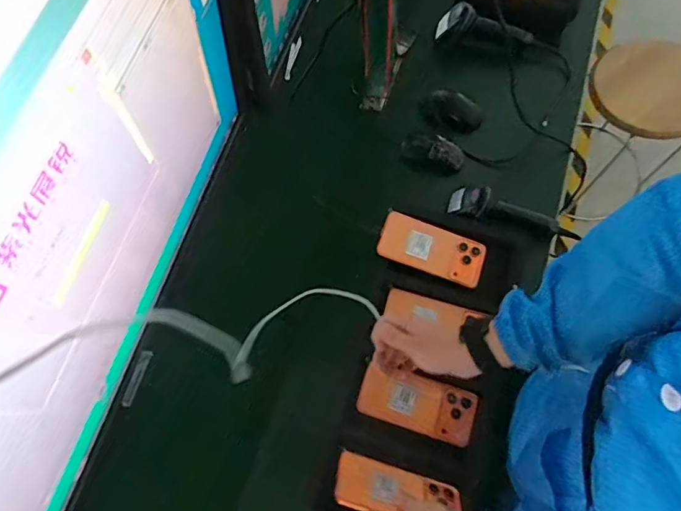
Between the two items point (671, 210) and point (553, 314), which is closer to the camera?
point (671, 210)

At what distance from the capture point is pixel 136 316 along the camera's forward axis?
28.5 centimetres

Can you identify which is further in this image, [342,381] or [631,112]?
[631,112]

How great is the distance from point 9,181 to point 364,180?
629 millimetres

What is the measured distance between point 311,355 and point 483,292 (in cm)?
27.9

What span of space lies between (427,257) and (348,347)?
185mm

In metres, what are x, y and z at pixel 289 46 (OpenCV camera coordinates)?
(-0.045, -0.184, 0.411)

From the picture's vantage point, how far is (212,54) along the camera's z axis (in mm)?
295

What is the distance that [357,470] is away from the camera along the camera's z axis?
2.041ft

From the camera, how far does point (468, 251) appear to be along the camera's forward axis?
0.746 metres

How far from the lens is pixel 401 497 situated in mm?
593

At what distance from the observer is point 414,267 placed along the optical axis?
0.737 metres

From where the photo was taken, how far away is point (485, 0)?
91.8 cm

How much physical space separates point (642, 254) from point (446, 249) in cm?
34.8

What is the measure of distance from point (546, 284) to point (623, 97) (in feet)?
3.660

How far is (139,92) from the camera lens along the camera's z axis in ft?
0.737

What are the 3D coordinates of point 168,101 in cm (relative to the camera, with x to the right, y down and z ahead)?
(-9.7, -8.7, 26.4)

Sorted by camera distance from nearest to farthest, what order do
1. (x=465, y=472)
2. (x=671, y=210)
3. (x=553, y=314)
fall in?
(x=671, y=210) < (x=553, y=314) < (x=465, y=472)

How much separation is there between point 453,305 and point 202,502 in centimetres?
46.7

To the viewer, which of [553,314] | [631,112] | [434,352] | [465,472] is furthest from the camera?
[631,112]

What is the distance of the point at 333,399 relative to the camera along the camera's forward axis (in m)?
0.703

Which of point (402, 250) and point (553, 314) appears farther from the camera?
point (402, 250)

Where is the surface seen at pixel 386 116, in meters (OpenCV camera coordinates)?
(0.091, -0.274, 0.924)
